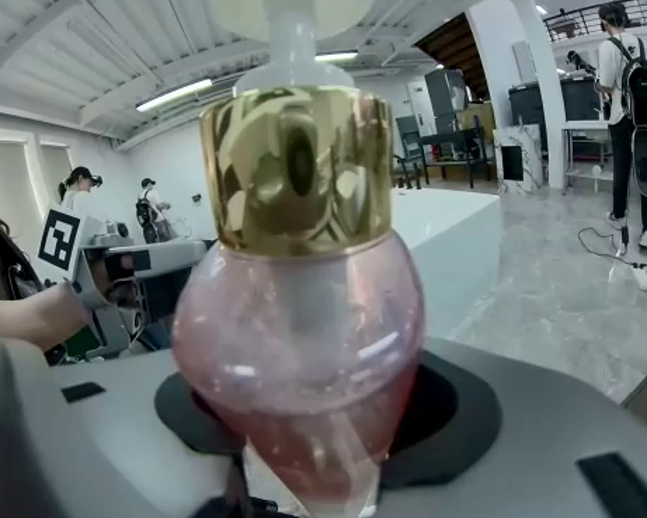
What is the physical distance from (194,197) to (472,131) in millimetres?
5006

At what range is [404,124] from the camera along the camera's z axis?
14.657 ft

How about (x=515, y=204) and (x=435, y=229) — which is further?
(x=515, y=204)

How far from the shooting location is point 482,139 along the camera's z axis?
7.794ft

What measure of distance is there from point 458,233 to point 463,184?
9.197ft

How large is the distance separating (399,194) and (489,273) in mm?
814

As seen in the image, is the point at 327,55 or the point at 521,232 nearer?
the point at 521,232

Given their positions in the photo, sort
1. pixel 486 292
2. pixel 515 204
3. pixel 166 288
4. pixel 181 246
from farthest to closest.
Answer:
pixel 515 204 > pixel 486 292 > pixel 166 288 > pixel 181 246

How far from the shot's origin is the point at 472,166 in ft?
8.614

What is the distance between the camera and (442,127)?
320.4 cm

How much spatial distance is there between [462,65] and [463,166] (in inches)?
94.60

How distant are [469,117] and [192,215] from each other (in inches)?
209.73

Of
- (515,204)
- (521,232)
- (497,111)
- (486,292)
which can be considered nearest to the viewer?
(486,292)

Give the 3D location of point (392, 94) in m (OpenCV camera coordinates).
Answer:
(1.704, -4.016, 4.179)

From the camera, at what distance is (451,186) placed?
117.00 inches

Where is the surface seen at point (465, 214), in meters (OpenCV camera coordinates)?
(0.648, -0.192, 0.846)

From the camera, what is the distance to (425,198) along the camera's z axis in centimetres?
120.4

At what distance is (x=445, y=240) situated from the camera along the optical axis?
0.802 meters

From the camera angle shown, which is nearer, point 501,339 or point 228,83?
point 501,339

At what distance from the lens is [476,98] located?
3.480 meters

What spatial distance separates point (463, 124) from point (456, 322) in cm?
324.0

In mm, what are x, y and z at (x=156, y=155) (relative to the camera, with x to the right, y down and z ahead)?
(-3349, -1956, 3290)

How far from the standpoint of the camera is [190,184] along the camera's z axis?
3712mm
